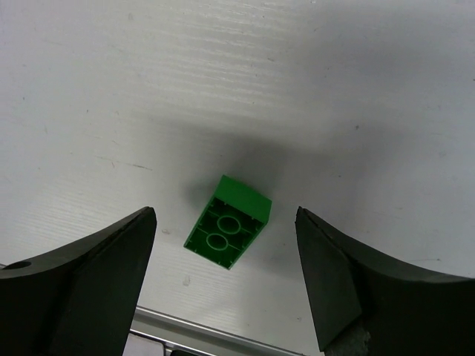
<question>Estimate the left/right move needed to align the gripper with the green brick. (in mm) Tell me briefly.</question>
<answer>Estimate: 5 millimetres right.</answer>
